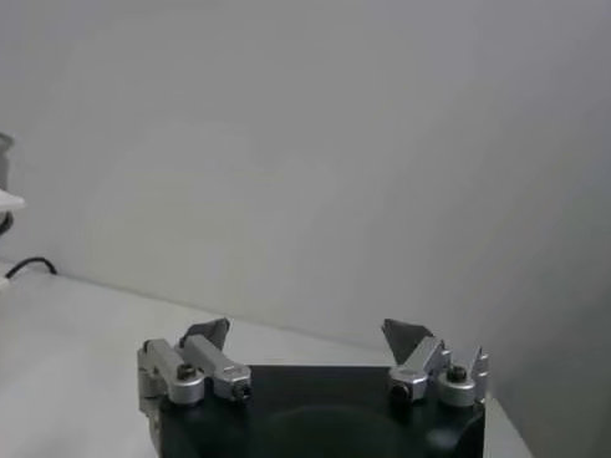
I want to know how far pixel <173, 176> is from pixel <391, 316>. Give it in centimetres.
36.2
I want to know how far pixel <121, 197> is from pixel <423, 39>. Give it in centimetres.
45.7
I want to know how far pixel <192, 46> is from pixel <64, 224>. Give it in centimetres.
32.3
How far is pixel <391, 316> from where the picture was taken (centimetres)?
57.6
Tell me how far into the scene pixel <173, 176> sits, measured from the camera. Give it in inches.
22.6
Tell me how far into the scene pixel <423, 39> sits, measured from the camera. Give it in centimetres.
50.9
